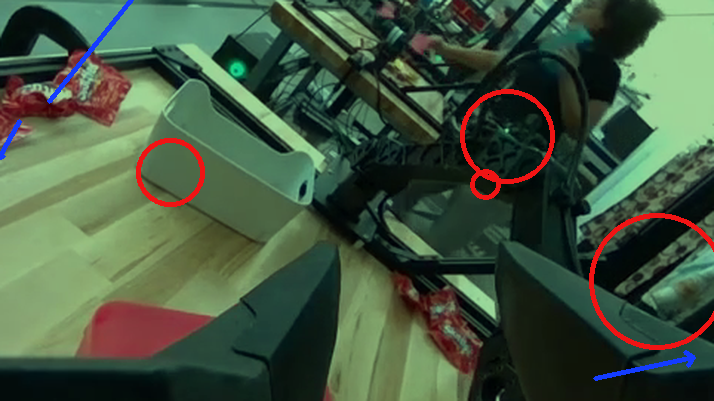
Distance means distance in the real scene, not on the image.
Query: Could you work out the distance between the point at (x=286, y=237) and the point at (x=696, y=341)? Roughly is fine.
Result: 60 centimetres
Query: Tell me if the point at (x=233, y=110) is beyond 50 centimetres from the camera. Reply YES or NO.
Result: YES
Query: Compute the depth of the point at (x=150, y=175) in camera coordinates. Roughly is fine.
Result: 54 centimetres
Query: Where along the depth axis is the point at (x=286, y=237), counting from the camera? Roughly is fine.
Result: 65 centimetres
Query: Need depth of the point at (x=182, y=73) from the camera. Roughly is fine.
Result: 75 centimetres
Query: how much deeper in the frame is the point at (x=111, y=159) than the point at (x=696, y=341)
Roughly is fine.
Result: 47 centimetres
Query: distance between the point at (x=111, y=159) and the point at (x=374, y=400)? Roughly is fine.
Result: 39 centimetres
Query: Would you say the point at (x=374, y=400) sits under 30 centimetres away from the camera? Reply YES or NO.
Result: NO
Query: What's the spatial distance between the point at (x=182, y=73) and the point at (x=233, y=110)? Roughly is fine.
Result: 9 centimetres
